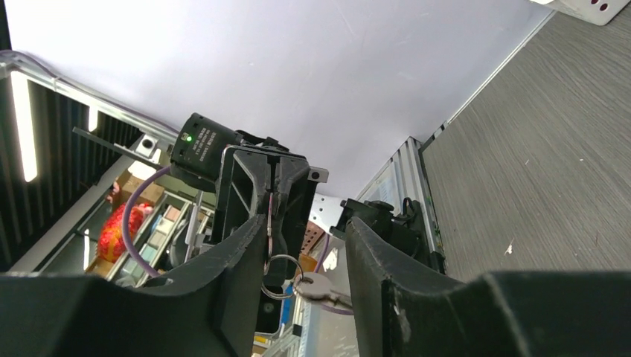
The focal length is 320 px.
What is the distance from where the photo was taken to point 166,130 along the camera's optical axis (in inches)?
32.30

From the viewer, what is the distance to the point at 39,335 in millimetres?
30

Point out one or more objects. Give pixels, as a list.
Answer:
- ring [275,297]
- silver key [313,286]

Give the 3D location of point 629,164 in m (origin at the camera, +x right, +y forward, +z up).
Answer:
(0.309, 0.309, 0.017)

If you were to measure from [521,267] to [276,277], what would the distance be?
0.981 feet

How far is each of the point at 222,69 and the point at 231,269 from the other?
713mm

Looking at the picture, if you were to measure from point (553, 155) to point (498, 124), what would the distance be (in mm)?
130

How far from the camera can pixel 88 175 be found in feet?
12.64

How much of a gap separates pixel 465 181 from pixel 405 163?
227 mm

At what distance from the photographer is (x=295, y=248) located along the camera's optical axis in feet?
0.81

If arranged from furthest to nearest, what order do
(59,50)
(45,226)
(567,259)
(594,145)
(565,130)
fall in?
(45,226), (59,50), (565,130), (594,145), (567,259)

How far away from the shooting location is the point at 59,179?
11.200 ft

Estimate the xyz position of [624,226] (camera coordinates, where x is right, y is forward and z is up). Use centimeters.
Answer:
(28.6, 29.2, -4.0)

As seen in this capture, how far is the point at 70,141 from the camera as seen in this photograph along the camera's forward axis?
3.31 metres

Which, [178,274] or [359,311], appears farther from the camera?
[359,311]

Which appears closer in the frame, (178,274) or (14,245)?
(178,274)

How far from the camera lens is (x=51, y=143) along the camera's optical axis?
3071 mm

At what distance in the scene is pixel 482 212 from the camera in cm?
45.9
